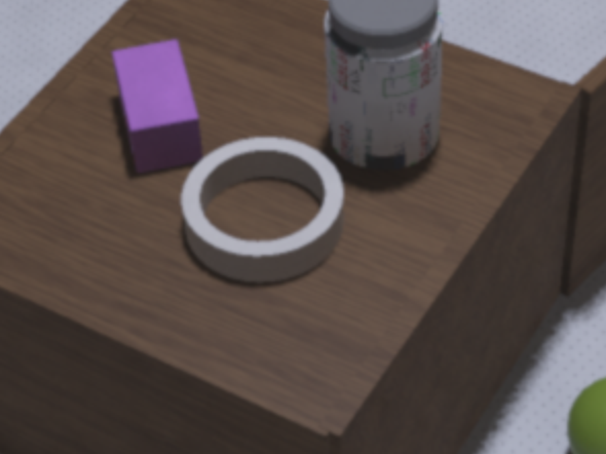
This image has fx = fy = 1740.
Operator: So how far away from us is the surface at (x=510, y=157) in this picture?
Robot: 1090 mm.
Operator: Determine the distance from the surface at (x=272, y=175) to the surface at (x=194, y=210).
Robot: 70 mm.
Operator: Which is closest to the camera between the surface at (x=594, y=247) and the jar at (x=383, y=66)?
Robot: The jar at (x=383, y=66).
